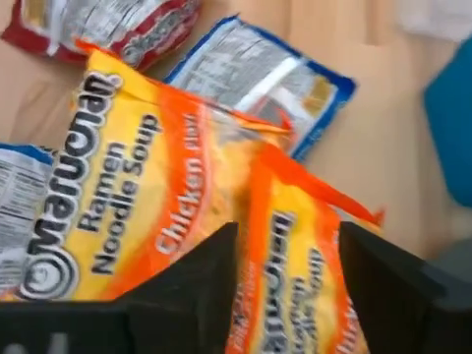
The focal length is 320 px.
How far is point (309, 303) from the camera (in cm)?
15.4
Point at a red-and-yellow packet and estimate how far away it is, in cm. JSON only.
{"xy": [294, 315], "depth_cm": 15.1}
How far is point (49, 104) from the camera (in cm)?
21.4
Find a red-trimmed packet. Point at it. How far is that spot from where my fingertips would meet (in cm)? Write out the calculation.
Where the fingertips would meet: at (293, 233), depth ≈ 10.9 cm
Red-trimmed packet: at (141, 28), depth ≈ 19.5 cm
Ahead = object depth - fingertip depth = 19.5 - 10.9 = 8.6 cm
Right of the fingertips ≈ -8.6 cm
Down from the fingertips ≈ -11.1 cm
Distance = √(ahead² + right² + down²) = √(8.6² + (-8.6)² + (-11.1)²) = 16.5 cm
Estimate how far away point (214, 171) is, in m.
0.15
